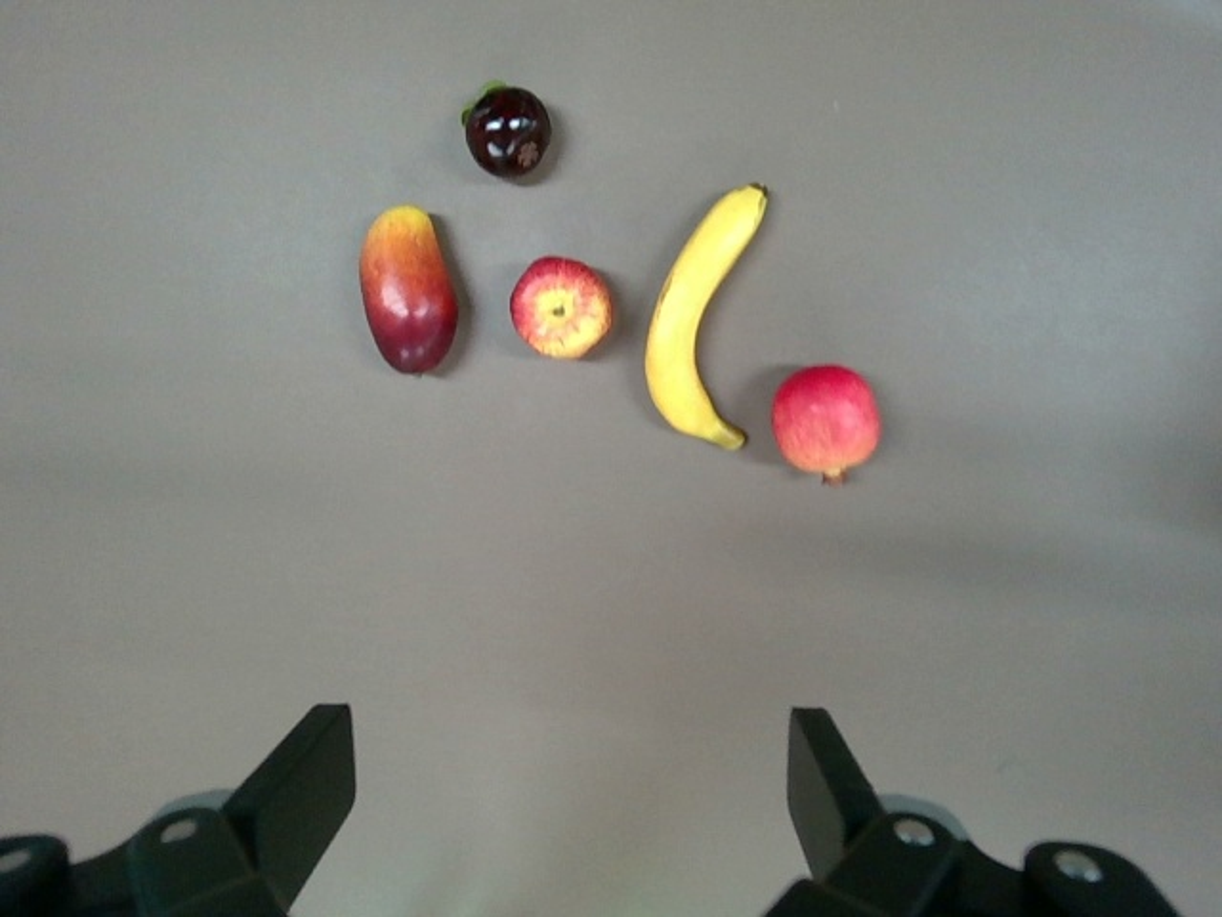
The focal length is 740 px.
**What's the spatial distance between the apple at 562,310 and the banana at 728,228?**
13.1 cm.

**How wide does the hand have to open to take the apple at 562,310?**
7.0 cm.

